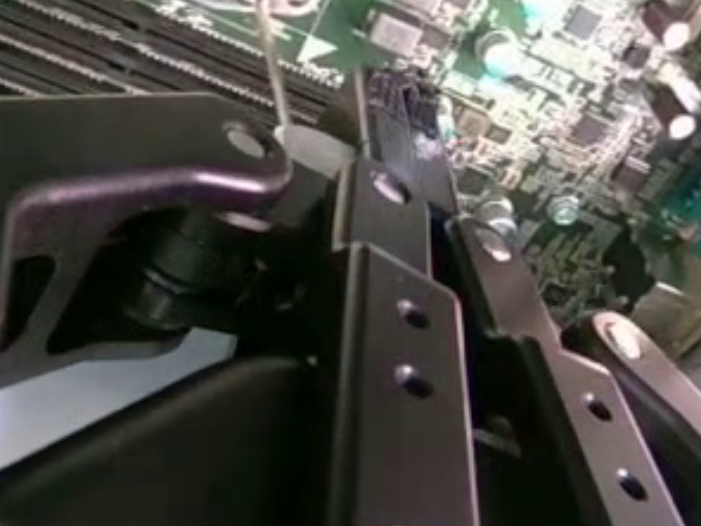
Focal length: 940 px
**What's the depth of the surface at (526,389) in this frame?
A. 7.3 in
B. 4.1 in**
B. 4.1 in

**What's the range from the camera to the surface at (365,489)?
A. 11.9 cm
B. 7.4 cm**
B. 7.4 cm

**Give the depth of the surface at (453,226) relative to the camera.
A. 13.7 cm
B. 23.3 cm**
A. 13.7 cm

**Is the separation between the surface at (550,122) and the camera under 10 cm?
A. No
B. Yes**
A. No

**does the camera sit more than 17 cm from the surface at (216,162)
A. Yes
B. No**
B. No

